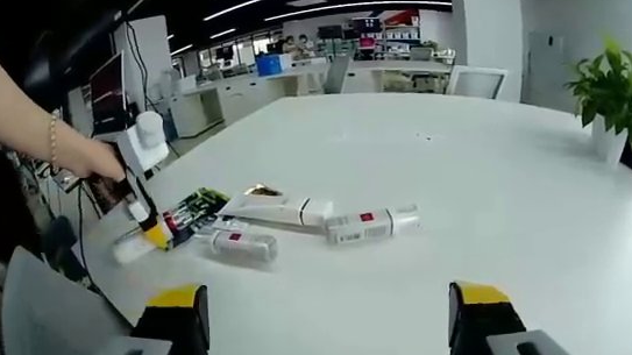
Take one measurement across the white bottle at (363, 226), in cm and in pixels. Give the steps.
Physical size ≈ 12.0 cm
Edge pixels: (326, 233), (418, 216)
Apparent size = √((418 - 326)² + (233 - 216)²) = 94 px
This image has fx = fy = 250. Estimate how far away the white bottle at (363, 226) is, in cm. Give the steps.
Distance from the camera = focal length × physical size / apparent size = 250 × 12.0 / 94 = 31.9 cm
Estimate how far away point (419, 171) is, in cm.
43.6
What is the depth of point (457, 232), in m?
0.29
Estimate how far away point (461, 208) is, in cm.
32.8
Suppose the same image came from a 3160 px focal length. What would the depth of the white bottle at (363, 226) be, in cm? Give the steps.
Distance from the camera = focal length × physical size / apparent size = 3160 × 12.0 / 94 = 403.4 cm
